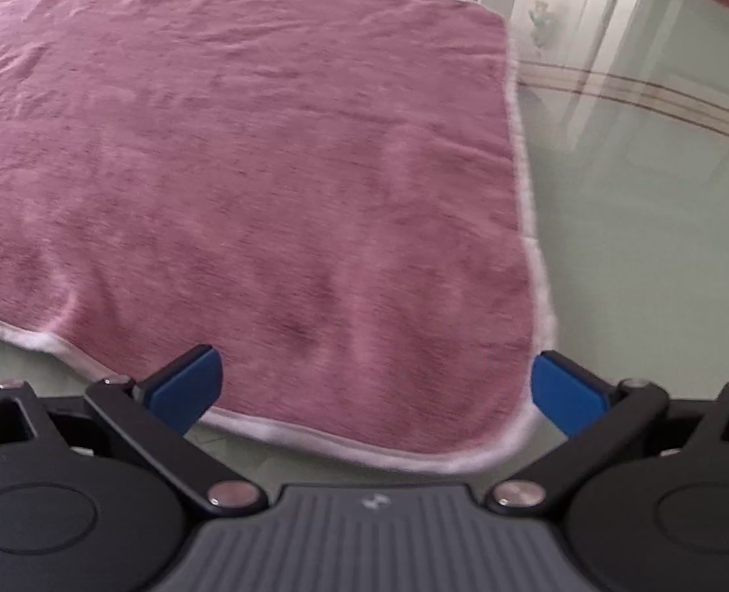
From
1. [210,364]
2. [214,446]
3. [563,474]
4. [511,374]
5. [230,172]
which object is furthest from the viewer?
[230,172]

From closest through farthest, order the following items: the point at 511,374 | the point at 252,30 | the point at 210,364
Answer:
the point at 210,364, the point at 511,374, the point at 252,30

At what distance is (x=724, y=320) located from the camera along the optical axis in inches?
7.95

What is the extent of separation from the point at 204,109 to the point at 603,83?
0.894ft

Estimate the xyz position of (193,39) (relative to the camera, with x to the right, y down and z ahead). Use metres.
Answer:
(-0.122, -0.175, 0.292)

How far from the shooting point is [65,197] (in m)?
0.21

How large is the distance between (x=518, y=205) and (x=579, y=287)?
5.2cm

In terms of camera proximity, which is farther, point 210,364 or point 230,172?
point 230,172

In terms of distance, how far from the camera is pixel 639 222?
0.23 meters

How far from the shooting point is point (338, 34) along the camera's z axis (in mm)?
301

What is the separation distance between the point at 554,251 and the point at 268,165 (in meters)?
0.15

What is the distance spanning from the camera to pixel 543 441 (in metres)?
0.17

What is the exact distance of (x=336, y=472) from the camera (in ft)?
0.53

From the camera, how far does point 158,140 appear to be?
0.786 feet

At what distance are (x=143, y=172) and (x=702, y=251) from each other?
30.3 cm

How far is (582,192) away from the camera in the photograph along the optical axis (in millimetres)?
239

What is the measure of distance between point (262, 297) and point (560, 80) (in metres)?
0.25

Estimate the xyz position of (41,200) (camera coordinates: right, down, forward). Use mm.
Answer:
(-170, -45, 213)

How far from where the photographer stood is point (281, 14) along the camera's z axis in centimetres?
31.2

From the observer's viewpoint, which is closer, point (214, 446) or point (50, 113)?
point (214, 446)

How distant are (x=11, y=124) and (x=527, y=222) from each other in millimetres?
319

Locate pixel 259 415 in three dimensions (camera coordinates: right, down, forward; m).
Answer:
(-0.038, 0.043, 0.170)

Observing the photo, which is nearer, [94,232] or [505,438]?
[505,438]
